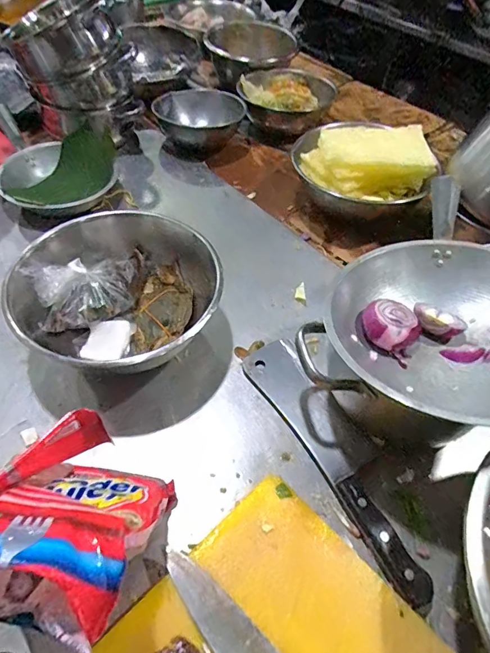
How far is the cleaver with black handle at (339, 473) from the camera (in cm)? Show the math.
Edges: (260, 347), (433, 599)
Physical size ≈ 35.7 cm
Size in pixels = √((433 − 260)² + (599 − 347)²) = 306 px
Focal length ≈ 430 px
Depth = focal length × physical size / size in pixels = 430 × 35.7 / 306 = 50.2 cm
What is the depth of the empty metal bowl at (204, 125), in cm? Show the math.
Edges: (151, 110), (245, 110)
Physical size ≈ 19.8 cm
Size in pixels = 245 − 151 = 94 px
Depth = focal length × physical size / size in pixels = 430 × 19.8 / 94 = 90.6 cm
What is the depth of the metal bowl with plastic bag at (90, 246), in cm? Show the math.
Edges: (0, 291), (222, 291)
Physical size ≈ 28.9 cm
Size in pixels = 222 − 0 = 222 px
Depth = focal length × physical size / size in pixels = 430 × 28.9 / 222 = 56.0 cm
